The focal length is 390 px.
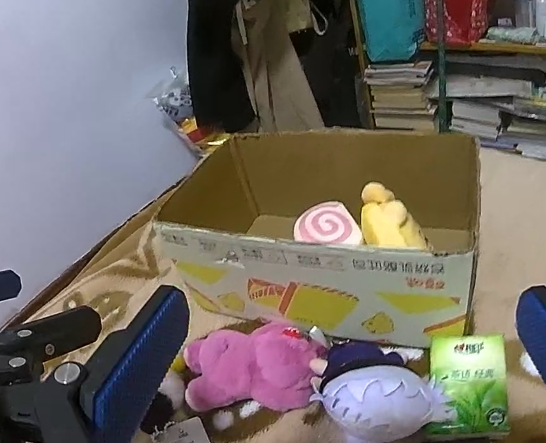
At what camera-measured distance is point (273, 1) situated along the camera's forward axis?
3.405ft

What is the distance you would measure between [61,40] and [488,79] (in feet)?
4.24

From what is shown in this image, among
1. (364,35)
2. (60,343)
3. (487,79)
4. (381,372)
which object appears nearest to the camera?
(60,343)

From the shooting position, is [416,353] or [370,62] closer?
[416,353]

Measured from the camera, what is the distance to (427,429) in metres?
0.20

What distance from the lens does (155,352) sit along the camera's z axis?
94 millimetres

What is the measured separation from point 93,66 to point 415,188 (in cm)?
111.8

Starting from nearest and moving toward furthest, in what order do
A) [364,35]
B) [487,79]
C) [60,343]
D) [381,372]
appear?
[60,343]
[381,372]
[487,79]
[364,35]

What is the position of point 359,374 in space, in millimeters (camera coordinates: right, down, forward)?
(46, 90, 212)

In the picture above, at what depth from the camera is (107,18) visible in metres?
1.05

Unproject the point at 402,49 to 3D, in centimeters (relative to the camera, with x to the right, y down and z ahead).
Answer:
(34.8, -47.9, 96.8)

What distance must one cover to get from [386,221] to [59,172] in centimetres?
113.1

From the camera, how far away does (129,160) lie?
1.27 meters

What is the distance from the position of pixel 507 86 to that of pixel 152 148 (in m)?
1.16

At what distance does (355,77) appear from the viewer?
116.3 centimetres

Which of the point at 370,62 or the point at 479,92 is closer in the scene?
the point at 479,92

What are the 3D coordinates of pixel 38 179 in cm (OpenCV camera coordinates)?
(-73.5, -10.3, 105.1)

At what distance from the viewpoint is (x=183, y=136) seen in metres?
1.27

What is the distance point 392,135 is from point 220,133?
95.8 cm

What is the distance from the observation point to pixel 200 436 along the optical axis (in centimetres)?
27.5

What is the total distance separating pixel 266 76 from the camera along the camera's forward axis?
3.826 ft

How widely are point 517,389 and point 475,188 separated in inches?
6.17

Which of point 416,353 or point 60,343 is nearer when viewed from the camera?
point 60,343
